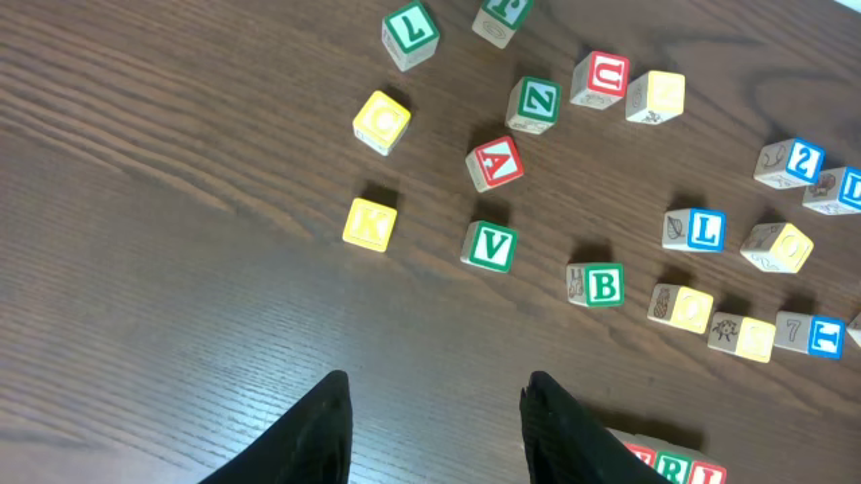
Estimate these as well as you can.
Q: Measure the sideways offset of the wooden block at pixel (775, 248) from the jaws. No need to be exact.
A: 10 inches right
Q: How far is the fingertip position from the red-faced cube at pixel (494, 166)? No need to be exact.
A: 9 inches
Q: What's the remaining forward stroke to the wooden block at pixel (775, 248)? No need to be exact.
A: 9 inches
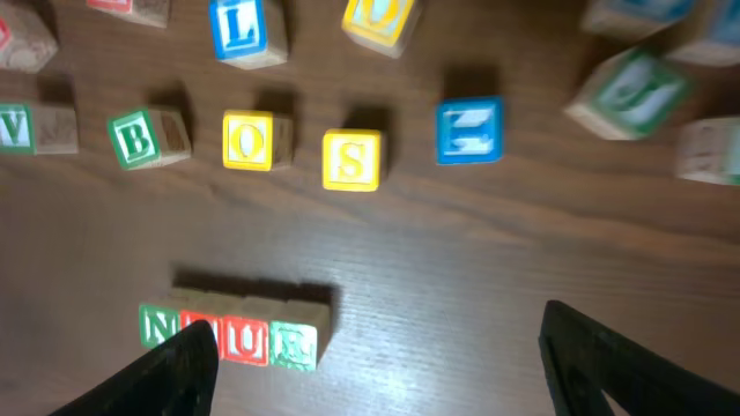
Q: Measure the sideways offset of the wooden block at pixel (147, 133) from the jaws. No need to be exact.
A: 5 inches left
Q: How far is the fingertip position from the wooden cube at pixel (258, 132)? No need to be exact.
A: 6 inches
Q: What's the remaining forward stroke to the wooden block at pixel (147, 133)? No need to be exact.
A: 6 inches
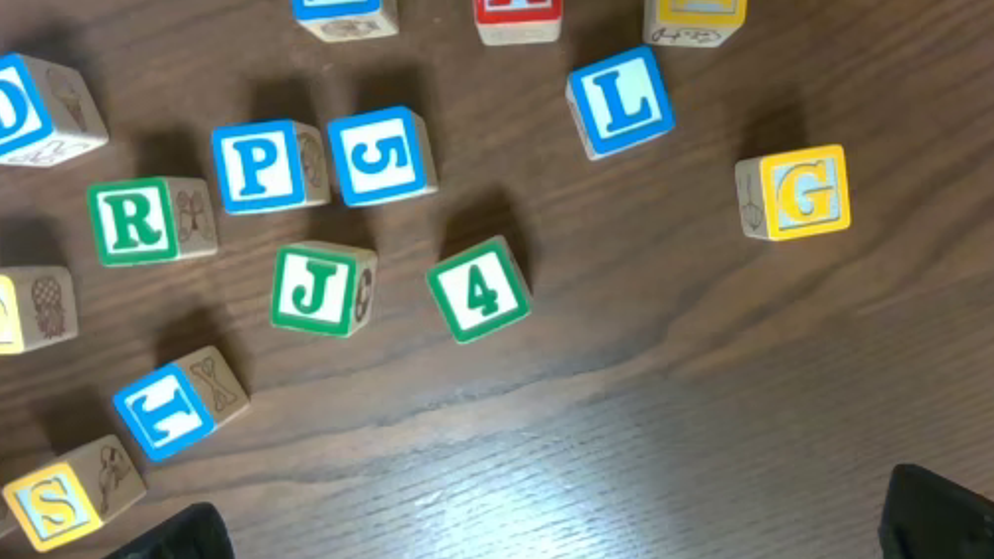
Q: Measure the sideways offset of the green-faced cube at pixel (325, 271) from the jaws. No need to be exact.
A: 3 inches left
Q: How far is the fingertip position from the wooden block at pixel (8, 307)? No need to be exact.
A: 10 inches
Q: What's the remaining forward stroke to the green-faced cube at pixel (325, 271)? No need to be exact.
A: 6 inches
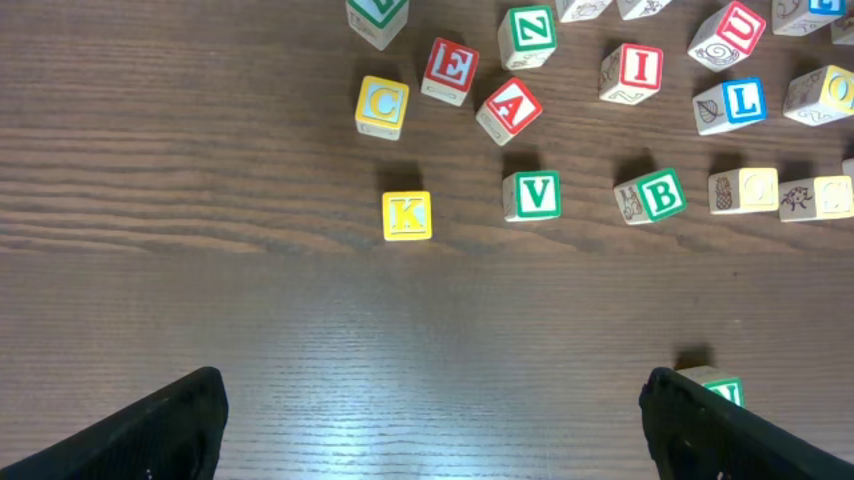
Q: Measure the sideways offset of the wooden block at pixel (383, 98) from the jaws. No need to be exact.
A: 1 inch left
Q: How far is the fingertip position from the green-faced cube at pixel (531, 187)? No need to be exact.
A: 8 inches
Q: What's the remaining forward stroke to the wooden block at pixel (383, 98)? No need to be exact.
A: 8 inches
